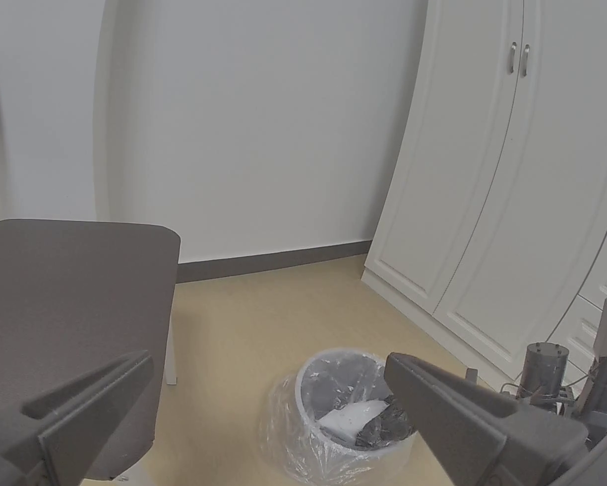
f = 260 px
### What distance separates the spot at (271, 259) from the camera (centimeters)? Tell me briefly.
115.2 cm, roughly.

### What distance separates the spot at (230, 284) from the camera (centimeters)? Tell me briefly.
102.1 cm, roughly.

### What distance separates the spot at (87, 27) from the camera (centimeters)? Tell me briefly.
25.8 cm, roughly.

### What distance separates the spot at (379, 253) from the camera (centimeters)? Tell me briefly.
117.1 cm, roughly.

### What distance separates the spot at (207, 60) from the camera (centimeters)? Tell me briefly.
62.6 cm, roughly.

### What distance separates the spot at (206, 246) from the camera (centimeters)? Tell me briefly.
93.0 cm, roughly.

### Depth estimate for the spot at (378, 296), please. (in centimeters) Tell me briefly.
It's roughly 118.8 cm from the lens.

